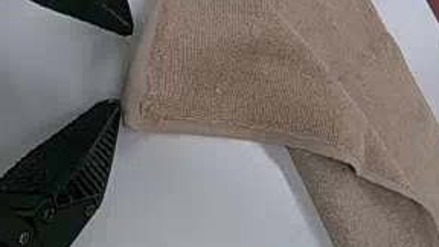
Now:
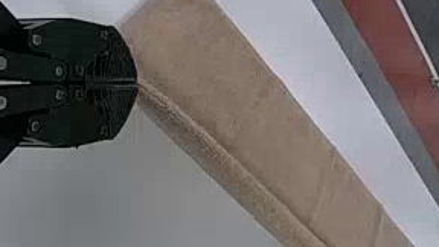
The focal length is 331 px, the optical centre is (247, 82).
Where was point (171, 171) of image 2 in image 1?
[227, 220]
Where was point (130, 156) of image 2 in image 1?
[158, 181]
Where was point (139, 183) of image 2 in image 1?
[168, 236]
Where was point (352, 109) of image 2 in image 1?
out of view
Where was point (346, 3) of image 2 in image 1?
hidden
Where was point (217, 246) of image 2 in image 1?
out of view
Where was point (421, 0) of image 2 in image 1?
out of view
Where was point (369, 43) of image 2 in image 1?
out of view
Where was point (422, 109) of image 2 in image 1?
out of view
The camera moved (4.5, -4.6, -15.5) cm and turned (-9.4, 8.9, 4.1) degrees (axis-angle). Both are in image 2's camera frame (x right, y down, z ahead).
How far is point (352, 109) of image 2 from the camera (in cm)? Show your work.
In image 1: out of view, so can't triangulate
Depth ≈ 64.5 cm
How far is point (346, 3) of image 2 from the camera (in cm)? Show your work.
In image 1: hidden, so can't triangulate
Depth ≈ 240.5 cm
